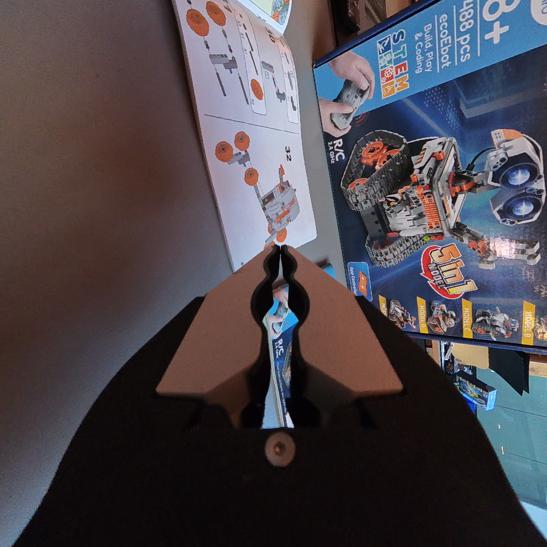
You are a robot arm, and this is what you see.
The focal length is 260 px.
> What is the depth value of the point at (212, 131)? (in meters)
0.162 meters
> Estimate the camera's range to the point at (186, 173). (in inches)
5.9 inches
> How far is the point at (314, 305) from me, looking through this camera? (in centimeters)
9.1 centimeters
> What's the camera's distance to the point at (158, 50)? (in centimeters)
13.7 centimeters
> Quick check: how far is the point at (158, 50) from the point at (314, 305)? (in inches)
6.2 inches
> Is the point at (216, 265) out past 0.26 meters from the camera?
no
